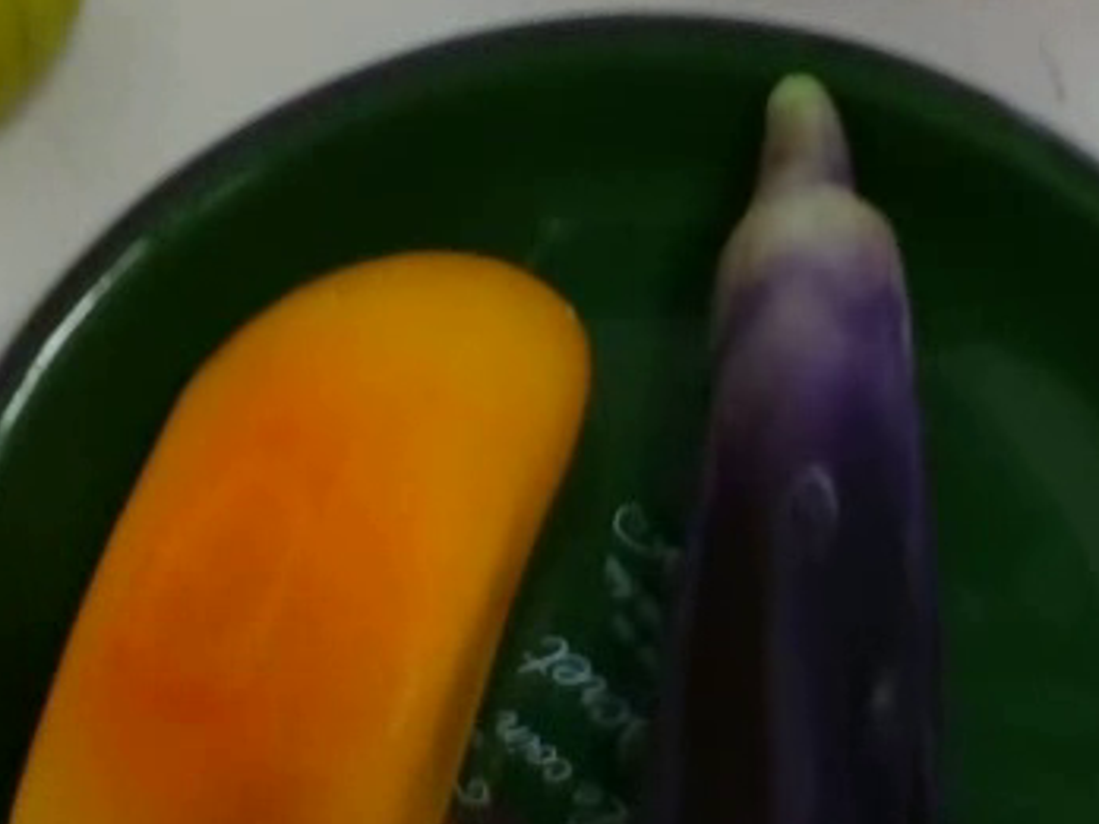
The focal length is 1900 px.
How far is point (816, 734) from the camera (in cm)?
26.2
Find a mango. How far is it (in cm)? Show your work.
Location: (266, 692)
Edge pixels: (99, 565), (478, 696)
Span in pixels = √((478 − 99)² + (696 − 565)²) = 401 px
Actual span ≈ 5.6 cm
Depth = focal length × actual span ÷ span in pixels = 1900 × 5.6 ÷ 401 = 26.5 cm
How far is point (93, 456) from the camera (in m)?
0.297
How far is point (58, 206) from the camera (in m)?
0.323
